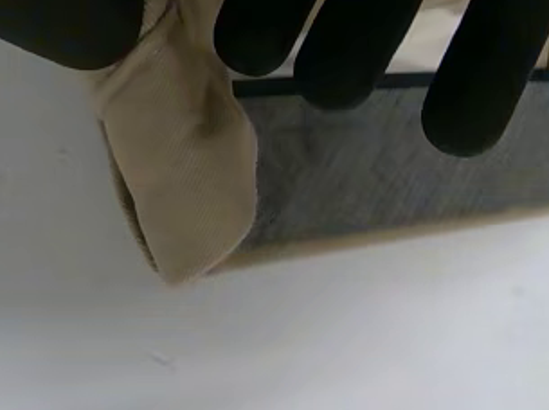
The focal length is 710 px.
(1) Estimate how far point (495, 162) lies from point (526, 139) in the physical scene.
Solution: 1.3 centimeters
(2) Give me the depth of point (495, 162).
1) 24.3 centimeters 2) 12.1 centimeters
Solution: 1) 24.3 centimeters
(3) Measure how far point (441, 213) and point (306, 258) are from each other.
1) 3.2 centimeters 2) 4.8 centimeters
Solution: 2) 4.8 centimeters
(4) distance from camera to point (524, 222)?
1) 25.1 centimeters 2) 12.2 centimeters
Solution: 1) 25.1 centimeters
